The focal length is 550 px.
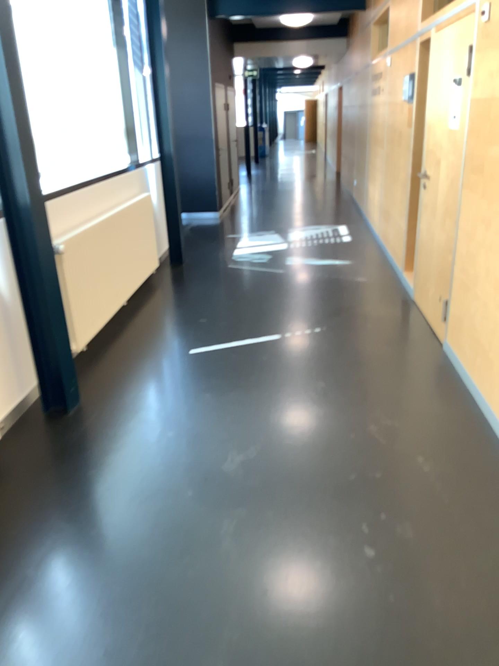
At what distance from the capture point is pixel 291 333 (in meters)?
4.09

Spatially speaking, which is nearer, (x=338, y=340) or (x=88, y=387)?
(x=88, y=387)

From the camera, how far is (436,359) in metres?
3.56

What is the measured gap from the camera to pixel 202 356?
3.77 meters

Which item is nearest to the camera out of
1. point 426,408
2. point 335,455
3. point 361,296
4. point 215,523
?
point 215,523

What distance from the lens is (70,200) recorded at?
388cm

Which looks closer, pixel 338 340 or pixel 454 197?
pixel 454 197

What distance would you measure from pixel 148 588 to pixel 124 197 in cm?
371

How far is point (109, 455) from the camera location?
8.85 ft

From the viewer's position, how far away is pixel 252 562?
2021mm

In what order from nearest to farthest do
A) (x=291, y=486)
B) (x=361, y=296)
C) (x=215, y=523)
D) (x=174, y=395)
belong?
(x=215, y=523)
(x=291, y=486)
(x=174, y=395)
(x=361, y=296)

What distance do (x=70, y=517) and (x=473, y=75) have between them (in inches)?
120

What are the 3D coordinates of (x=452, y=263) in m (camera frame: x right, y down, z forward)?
(1.29, -0.40, 3.47)

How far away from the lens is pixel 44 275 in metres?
2.86

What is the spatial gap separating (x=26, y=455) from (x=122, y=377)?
0.90 metres

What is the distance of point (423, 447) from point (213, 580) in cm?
125

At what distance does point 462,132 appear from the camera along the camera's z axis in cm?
320

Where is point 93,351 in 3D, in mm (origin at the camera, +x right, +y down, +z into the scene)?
(-1106, 182, 3910)

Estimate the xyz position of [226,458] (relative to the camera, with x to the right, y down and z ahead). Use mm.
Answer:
(-108, 639, 2648)

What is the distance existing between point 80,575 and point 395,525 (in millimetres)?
1211

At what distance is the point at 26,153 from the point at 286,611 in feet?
7.82

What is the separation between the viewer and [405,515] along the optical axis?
2227 millimetres

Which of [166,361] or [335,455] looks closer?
[335,455]
